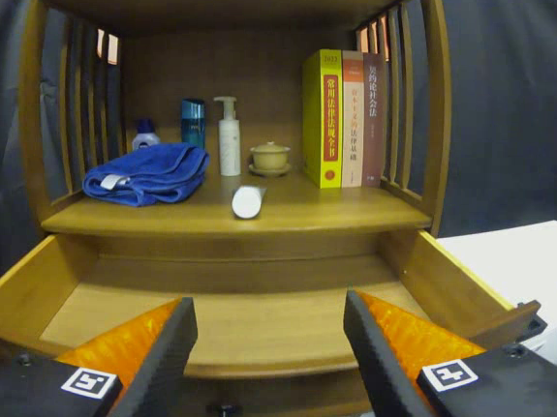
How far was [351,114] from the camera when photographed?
0.508 metres

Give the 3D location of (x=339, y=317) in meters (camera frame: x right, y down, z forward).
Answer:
(0.080, 0.166, 0.389)

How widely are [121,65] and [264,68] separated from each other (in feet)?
1.040

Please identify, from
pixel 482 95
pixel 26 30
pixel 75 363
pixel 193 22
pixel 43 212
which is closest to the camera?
pixel 75 363

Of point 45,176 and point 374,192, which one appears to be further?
point 374,192

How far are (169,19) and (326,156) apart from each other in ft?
1.367

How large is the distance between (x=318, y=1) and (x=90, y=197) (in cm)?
53.0

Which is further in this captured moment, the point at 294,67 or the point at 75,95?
the point at 294,67

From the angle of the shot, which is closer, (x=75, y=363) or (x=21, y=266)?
(x=75, y=363)

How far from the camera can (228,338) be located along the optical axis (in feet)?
1.146

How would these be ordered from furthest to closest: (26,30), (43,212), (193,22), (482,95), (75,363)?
(482,95)
(193,22)
(43,212)
(26,30)
(75,363)

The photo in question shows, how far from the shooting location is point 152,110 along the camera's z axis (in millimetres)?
625

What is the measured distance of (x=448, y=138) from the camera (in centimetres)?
34.9

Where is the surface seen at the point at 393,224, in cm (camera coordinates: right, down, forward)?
(14.6, 2.6, 38.5)

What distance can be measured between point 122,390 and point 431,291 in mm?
381

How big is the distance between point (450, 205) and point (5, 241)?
1.532 meters

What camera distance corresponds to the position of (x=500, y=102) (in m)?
0.893

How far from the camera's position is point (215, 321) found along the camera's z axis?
0.378 metres

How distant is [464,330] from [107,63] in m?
0.749

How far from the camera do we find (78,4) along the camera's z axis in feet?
0.997

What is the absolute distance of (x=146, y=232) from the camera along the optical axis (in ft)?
1.178

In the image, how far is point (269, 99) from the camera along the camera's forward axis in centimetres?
64.2

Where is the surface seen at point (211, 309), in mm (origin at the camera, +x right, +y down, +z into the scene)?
(-88, 157, 402)
